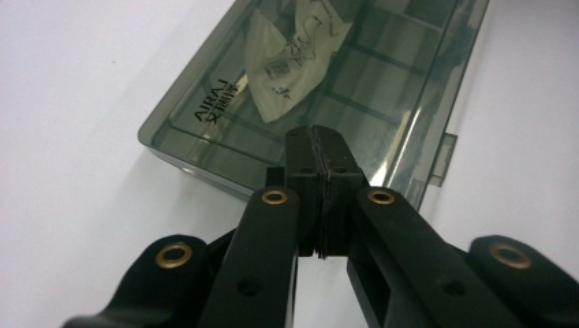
From the viewpoint of this photo, point (56, 237) is 173 millimeters away.
From the viewpoint of this photo, the box located at (328, 88) is 213 millimeters away.
From the viewpoint of this photo, point (37, 243) is 171 millimeters away.
From the viewpoint of this photo, the packet located at (290, 64) is 202 millimeters away.
From the viewpoint of this photo, point (275, 200) is 81 millimeters away.
From the viewpoint of this photo, point (45, 153) is 190 millimeters away.
Along the camera's viewing axis, point (105, 12) is 230 millimeters out.
From the viewpoint of this photo, point (377, 304) is 70 millimeters away.
